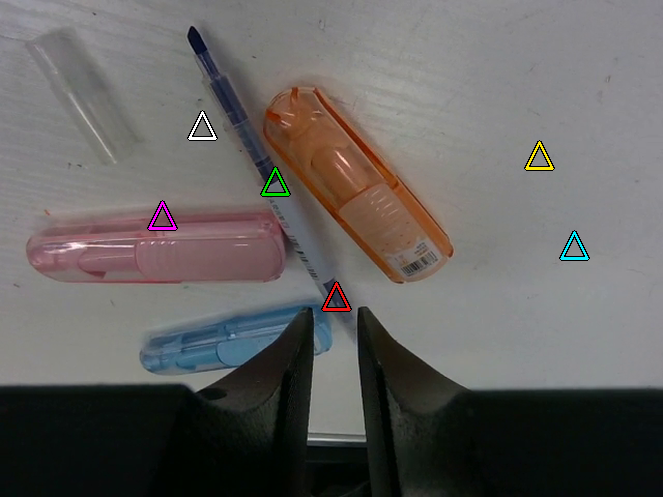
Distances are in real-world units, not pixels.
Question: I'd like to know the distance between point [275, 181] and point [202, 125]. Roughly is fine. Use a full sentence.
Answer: The 3D distance between point [275, 181] and point [202, 125] comes to 3 centimetres.

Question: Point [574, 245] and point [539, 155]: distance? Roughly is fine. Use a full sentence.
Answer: The segment joining point [574, 245] and point [539, 155] has a length of 5 centimetres.

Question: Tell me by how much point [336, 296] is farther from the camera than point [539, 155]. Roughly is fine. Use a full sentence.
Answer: Measured from the camera, point [336, 296] sits behind point [539, 155] by 3 centimetres.

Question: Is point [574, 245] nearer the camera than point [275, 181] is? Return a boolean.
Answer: false

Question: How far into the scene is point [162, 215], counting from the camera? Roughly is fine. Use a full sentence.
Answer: Point [162, 215] lies at roughly 14 centimetres from the camera.

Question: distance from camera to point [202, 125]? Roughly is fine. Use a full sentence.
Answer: The camera is separated from point [202, 125] by 12 centimetres.

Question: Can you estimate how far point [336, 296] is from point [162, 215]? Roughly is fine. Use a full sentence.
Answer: The direct distance between point [162, 215] and point [336, 296] works out to 7 centimetres.

